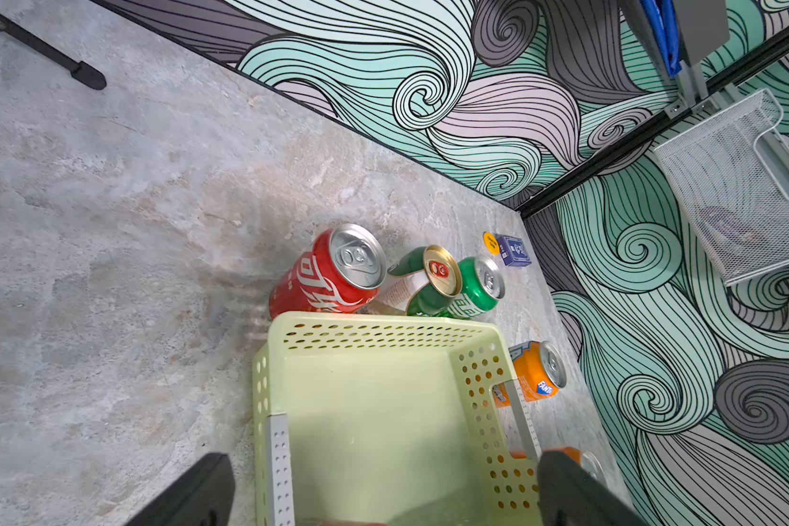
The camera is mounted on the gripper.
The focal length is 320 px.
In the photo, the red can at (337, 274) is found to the left of the gripper.
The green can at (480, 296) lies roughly 286 millimetres from the fingertips.
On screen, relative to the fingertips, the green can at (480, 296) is higher.
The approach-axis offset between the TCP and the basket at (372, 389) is 198 millimetres.
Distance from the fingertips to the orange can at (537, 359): 330 millimetres.
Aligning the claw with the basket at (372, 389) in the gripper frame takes 12 millimetres left and 159 millimetres down.
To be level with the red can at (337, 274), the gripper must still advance 152 millimetres.
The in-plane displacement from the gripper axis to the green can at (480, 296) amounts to 108 millimetres right and 82 millimetres down.
